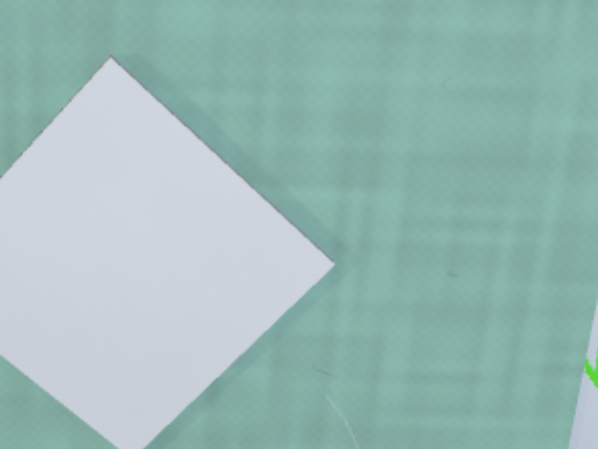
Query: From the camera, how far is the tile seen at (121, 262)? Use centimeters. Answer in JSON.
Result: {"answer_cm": 22.1}
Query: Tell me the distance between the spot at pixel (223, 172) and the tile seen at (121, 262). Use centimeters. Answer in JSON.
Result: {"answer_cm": 3.1}
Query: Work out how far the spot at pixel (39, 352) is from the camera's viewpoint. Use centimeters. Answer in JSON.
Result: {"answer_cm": 22.5}
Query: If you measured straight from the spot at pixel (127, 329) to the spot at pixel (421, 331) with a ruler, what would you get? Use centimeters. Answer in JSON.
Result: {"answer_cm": 7.0}
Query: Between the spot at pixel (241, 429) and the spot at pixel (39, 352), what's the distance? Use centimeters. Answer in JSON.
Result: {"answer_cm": 5.3}
